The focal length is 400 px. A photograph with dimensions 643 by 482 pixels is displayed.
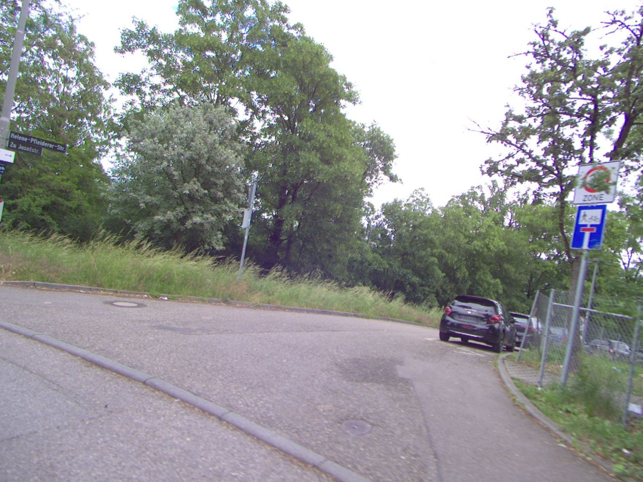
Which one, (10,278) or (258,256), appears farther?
(258,256)

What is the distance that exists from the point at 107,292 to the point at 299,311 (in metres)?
5.45

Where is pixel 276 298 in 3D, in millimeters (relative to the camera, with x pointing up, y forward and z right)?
(-1670, 11935, -1362)

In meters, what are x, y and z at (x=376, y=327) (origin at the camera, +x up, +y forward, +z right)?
(-2.58, 12.26, 1.71)

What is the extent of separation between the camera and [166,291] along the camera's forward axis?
9.81 m

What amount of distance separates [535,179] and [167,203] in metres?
12.5

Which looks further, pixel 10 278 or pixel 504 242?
pixel 504 242

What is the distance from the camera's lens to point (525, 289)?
4878cm

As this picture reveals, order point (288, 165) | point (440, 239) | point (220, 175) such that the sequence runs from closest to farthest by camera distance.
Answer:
point (220, 175) < point (288, 165) < point (440, 239)

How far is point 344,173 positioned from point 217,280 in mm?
8782

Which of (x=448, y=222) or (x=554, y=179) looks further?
(x=448, y=222)

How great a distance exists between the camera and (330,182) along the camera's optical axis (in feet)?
59.0

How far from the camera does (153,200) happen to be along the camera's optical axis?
14266 mm

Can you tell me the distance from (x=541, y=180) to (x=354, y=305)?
772cm

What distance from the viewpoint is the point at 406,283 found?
3322 cm

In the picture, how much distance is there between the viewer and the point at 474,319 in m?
10.9

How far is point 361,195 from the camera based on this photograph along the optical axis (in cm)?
2487

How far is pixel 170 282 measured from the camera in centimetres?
1012

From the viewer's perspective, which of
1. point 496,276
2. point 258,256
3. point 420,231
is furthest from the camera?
point 496,276

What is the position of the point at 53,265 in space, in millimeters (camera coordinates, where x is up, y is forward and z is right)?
(-536, 8975, -6025)

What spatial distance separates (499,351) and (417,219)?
27.4 metres

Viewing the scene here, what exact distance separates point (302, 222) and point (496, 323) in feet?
43.3

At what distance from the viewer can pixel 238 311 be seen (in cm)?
972
